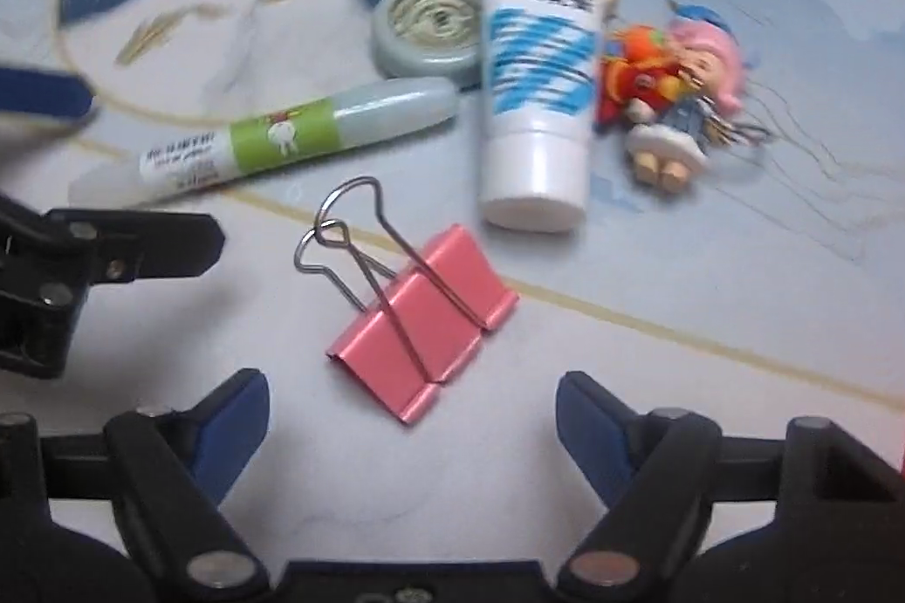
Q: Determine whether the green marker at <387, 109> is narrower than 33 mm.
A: Yep.
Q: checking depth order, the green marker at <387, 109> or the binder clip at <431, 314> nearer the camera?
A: The binder clip, by the look of it.
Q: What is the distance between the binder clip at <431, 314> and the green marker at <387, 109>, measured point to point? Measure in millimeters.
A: Straight line: 74 mm.
